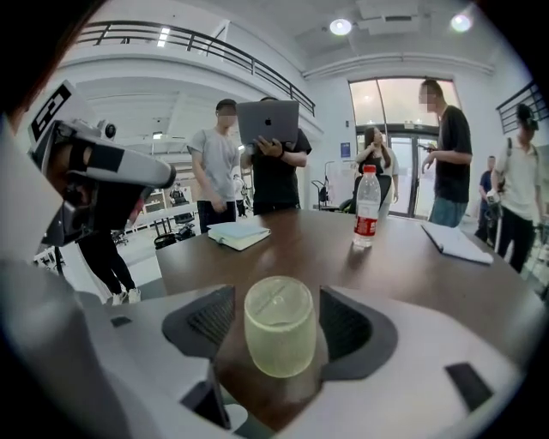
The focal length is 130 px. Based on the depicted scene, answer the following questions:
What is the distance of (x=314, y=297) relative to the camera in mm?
193

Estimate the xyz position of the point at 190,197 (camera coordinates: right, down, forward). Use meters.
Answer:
(-3.847, -1.066, 5.088)

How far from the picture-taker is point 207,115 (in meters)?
1.981

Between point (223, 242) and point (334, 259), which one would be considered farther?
point (223, 242)

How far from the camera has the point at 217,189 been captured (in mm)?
881

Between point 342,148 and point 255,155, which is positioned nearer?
point 255,155

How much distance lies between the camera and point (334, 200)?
11.259ft

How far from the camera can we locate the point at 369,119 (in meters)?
2.581

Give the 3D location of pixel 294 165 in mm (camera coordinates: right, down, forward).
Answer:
(119, -368, 796)

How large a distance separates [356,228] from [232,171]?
99.8 cm

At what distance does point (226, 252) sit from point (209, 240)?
13.2 centimetres

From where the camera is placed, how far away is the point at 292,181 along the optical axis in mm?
898

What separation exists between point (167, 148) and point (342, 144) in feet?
12.915

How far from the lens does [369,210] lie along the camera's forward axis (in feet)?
0.971

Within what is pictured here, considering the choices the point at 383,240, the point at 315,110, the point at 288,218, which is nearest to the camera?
the point at 383,240

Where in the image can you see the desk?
[411, 275]

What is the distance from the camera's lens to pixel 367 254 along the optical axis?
29.5cm

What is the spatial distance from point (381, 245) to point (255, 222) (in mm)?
522
